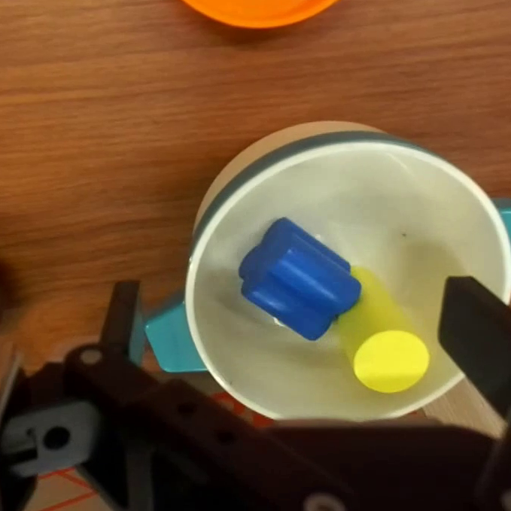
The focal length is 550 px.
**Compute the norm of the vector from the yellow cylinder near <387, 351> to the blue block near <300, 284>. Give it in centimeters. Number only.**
4.4

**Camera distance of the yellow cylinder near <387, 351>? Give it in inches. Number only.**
8.3

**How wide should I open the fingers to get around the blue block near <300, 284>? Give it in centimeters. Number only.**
4.7

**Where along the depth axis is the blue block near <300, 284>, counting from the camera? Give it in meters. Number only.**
0.233

